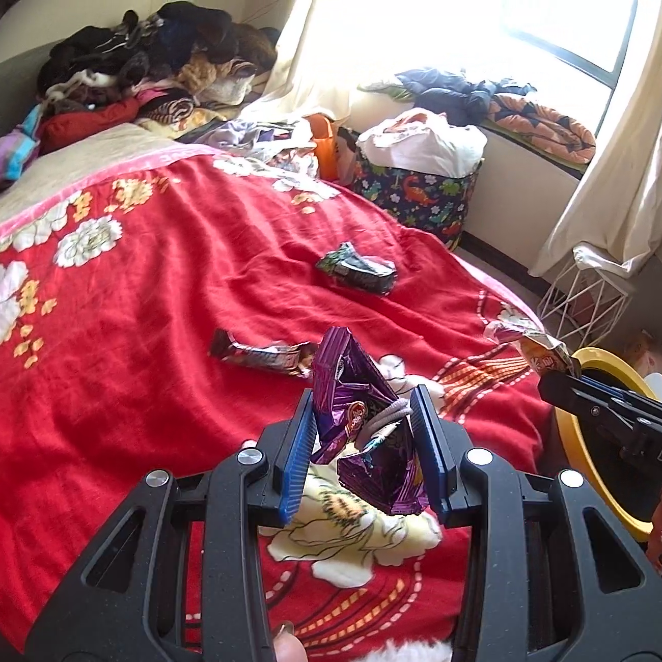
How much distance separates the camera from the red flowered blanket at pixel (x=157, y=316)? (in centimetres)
21.0 cm
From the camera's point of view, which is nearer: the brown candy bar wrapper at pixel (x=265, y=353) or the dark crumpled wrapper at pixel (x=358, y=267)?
The brown candy bar wrapper
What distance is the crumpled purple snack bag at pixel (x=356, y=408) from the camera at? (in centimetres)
10.6 cm
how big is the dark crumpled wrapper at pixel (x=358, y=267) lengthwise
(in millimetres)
78 mm
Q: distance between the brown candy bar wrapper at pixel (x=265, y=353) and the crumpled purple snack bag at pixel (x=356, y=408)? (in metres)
0.121 m
